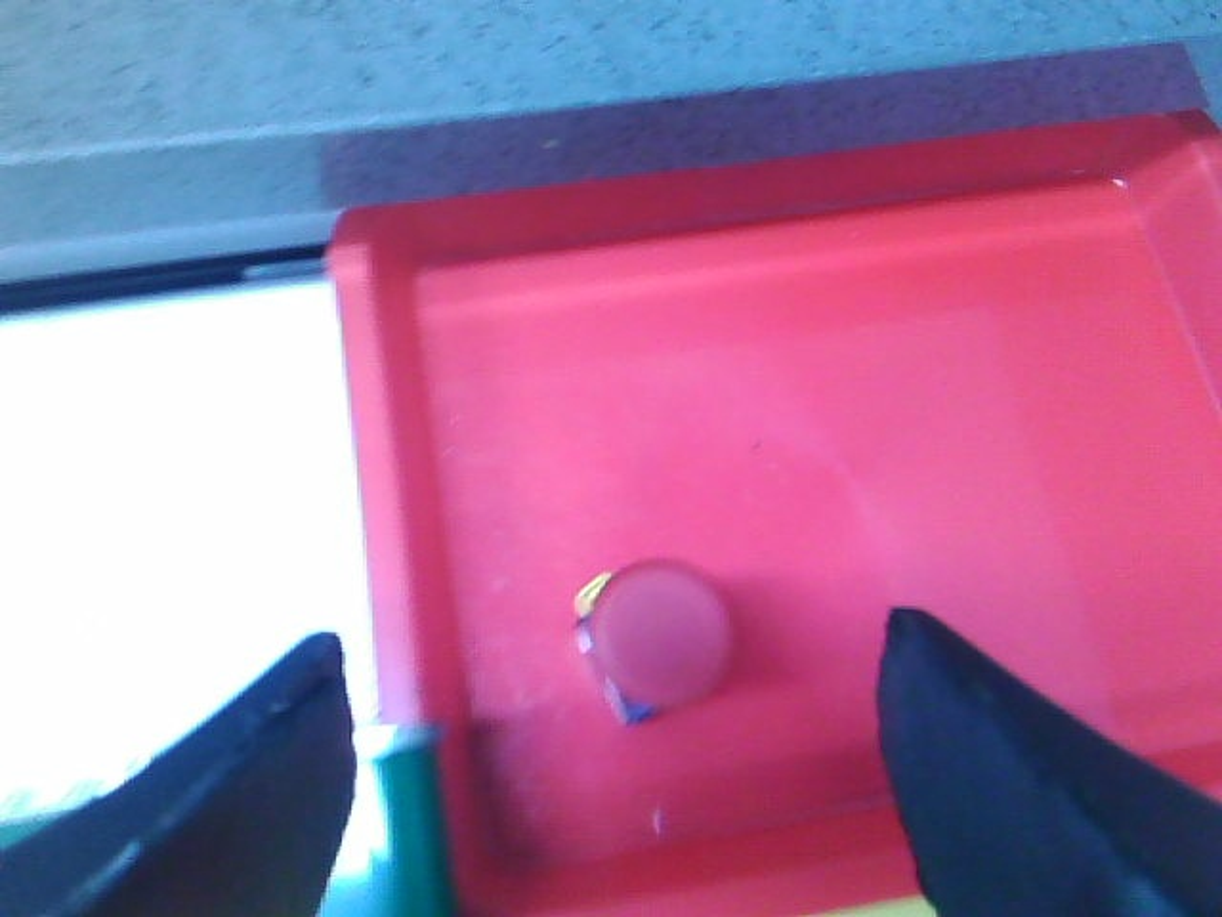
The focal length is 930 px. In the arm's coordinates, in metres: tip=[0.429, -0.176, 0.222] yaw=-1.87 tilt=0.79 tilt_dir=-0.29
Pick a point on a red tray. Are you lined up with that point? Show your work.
Red tray: at (860, 383)
Going straight down, the gripper lands at: (631, 797)
Error right in the image ≈ 0.091 m
Error up in the image ≈ 0.141 m
Image right, in the arm's axes = (cos(yaw), sin(yaw)) = (cos(-1.87), sin(-1.87)) = (-0.295, -0.956)
Image up, in the arm's axes = (-sin(yaw), cos(yaw)) = (0.956, -0.295)
Move = error right × image right + error up × image up = 0.091 × (-0.295, -0.956) + 0.141 × (0.956, -0.295) = (0.108, -0.129) m
Target = tip + move = (0.429, -0.176) + (0.108, -0.129) = (0.537, -0.305) m
Distance to move = √(0.108² + (-0.129)²) = 0.168 m
Lined up (within 0.02 m)? 0.168 ≥ 0.02, so no
